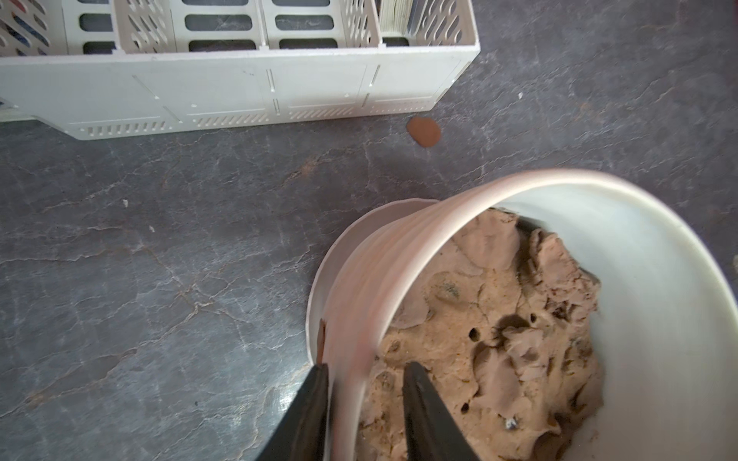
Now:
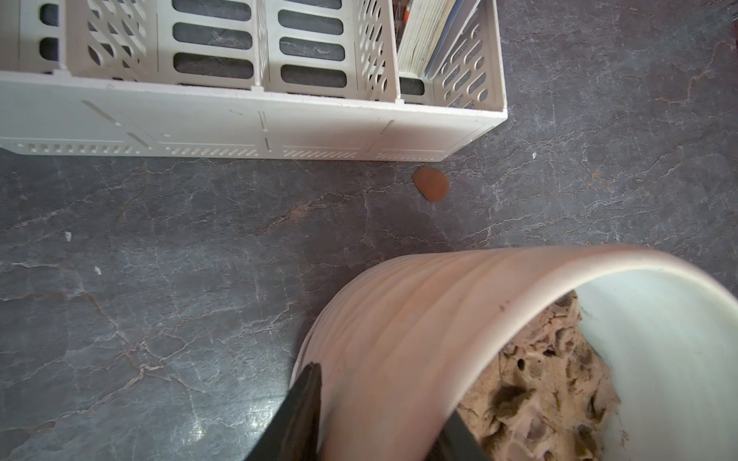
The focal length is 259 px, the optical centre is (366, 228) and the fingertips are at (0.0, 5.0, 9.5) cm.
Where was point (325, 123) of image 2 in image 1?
[322, 76]
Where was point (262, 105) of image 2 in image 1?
[269, 63]
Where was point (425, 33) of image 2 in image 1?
out of view
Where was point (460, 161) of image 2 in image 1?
[449, 108]
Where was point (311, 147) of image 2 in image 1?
[313, 105]
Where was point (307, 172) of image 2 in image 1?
[312, 132]
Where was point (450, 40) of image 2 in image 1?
out of view
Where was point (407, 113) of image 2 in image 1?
[390, 56]
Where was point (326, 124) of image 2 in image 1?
[322, 78]
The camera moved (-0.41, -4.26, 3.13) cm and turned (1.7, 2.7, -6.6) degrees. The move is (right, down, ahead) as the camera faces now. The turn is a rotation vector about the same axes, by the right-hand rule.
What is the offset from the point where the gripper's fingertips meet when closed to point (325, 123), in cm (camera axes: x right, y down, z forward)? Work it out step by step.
Match in image 1: (322, 76)
Lens distortion: small, but non-square pixels can throw off triangulation
Estimated depth ~ 16.5 cm
Right of the camera ~ -2.6 cm
Down from the camera ~ -6.3 cm
From the fingertips = (right, down, depth) - fingertips = (-2.6, -6.3, 16.5) - (0.0, 5.0, 9.5) = (-2.6, -11.3, 7.0) cm
Is that point where the fingertips would close? no
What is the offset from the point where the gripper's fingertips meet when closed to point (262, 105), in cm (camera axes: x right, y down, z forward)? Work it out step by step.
Match in image 1: (269, 63)
Lens distortion: small, but non-square pixels can throw off triangulation
Estimated depth ~ 14.1 cm
Right of the camera ~ -5.6 cm
Down from the camera ~ -6.3 cm
From the fingertips = (right, down, depth) - fingertips = (-5.6, -6.3, 14.1) - (0.0, 5.0, 9.5) = (-5.6, -11.3, 4.6) cm
Is that point where the fingertips would close? no
